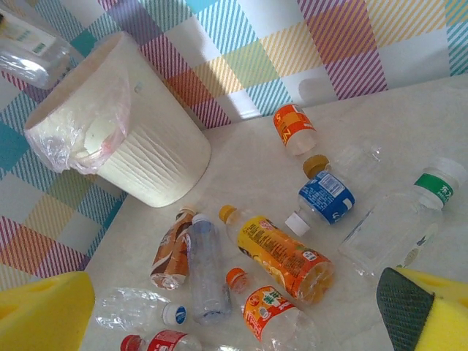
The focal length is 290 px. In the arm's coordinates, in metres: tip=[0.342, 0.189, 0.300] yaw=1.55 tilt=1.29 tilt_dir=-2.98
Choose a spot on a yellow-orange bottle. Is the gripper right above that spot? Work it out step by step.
Yellow-orange bottle: at (297, 267)
Going straight down, the gripper lands: below the picture
Gap right in the picture ≈ -0.050 m
Gap up in the picture ≈ 0.117 m
Picture right, in the arm's axes = (cos(yaw), sin(yaw)) = (cos(1.55), sin(1.55)) = (0.021, 1.000)
Picture up, in the arm's axes = (-sin(yaw), cos(yaw)) = (-1.000, 0.021)
Move = gap right × picture right + gap up × picture up = -0.050 × (0.021, 1.000) + 0.117 × (-1.000, 0.021) = (-0.118, -0.048) m
New position = tip + move = (0.342, 0.189) + (-0.118, -0.048) = (0.224, 0.141) m
Distance to move = √((-0.118)² + (-0.048)²) = 0.127 m
Lined up (within 0.02 m)? 0.127 ≥ 0.02, so no
